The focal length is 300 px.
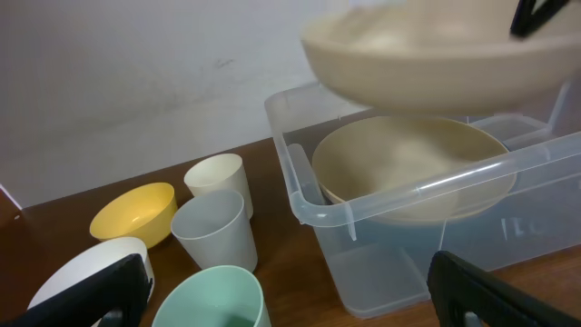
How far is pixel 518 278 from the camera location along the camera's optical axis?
0.821 ft

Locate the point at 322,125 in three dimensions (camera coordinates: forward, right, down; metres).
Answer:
(0.414, 0.043, -0.054)

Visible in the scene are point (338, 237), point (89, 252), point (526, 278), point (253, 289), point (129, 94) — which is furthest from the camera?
point (129, 94)

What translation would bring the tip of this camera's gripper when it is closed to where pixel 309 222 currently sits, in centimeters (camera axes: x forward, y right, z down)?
(8.4, 1.1, 0.2)

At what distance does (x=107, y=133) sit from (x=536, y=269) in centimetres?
69.0

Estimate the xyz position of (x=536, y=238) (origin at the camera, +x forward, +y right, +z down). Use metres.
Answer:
(0.242, 0.202, 0.061)

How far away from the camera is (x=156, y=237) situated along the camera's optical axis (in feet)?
1.321

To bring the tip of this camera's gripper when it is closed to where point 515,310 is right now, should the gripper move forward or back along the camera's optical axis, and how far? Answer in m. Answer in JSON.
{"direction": "back", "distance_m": 0.034}

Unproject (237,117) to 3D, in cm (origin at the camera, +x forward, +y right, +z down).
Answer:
(60.3, -11.1, -9.5)

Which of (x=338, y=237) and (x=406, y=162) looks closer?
(x=338, y=237)

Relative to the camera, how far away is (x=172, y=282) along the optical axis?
34.7 cm

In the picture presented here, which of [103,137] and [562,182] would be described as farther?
[103,137]

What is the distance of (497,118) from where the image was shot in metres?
0.459

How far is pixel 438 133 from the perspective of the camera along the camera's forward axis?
0.375 m

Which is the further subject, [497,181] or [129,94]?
[129,94]

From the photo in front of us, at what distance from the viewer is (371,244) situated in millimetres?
202

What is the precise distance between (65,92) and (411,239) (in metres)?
0.641

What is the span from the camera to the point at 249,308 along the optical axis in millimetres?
228

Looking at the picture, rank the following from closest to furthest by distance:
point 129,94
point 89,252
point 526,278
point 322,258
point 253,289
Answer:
point 253,289 < point 526,278 < point 322,258 < point 89,252 < point 129,94

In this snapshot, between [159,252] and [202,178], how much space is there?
11.8 cm

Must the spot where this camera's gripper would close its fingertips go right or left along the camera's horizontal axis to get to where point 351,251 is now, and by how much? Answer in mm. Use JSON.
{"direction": "right", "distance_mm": 42}

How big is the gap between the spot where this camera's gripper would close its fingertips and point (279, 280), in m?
0.232

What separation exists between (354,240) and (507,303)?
0.126 meters

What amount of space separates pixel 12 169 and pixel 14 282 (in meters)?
0.297

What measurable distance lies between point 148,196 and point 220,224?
0.654 ft

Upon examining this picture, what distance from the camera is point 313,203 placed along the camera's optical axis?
0.192m

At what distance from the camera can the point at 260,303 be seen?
0.185 m
